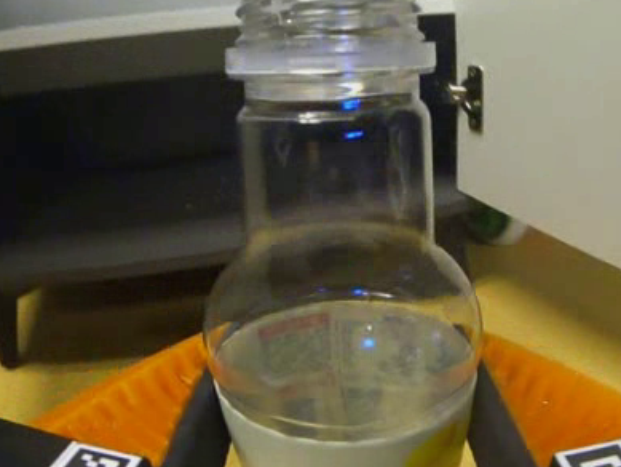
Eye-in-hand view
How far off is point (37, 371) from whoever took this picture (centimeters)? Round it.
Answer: 43
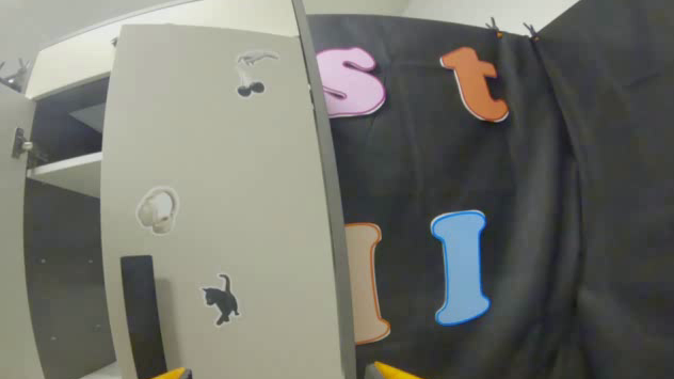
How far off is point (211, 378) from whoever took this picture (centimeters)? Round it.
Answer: 30
